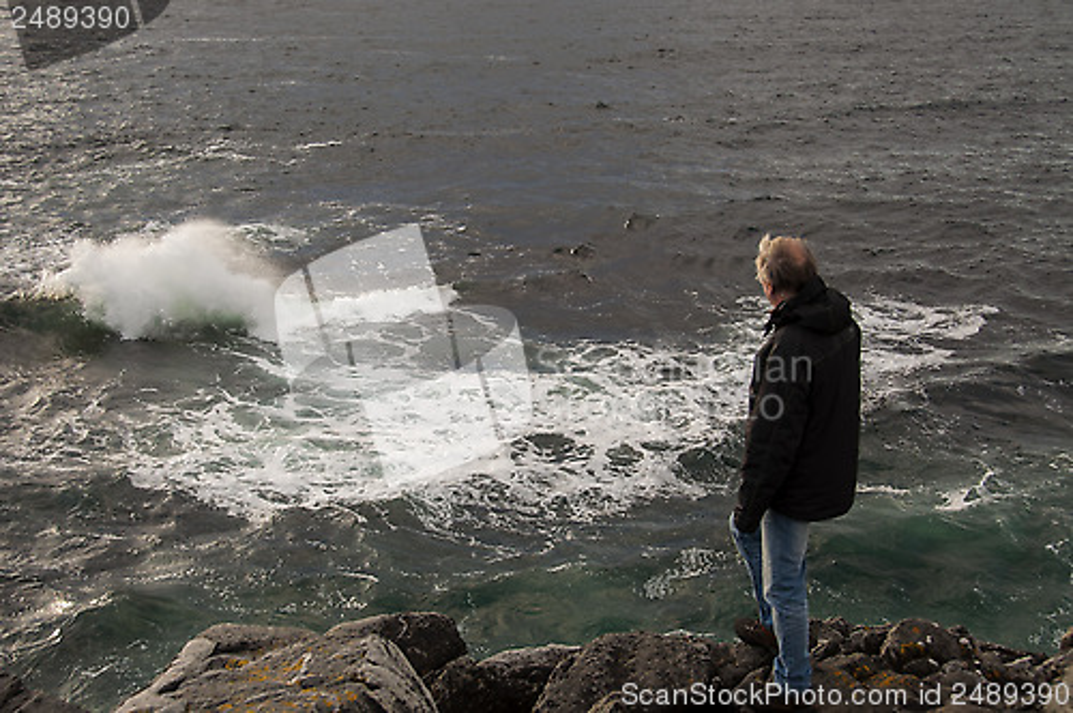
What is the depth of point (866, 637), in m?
5.30
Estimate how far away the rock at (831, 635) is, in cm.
537.9
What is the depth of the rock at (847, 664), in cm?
495.7
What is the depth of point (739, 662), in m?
5.06
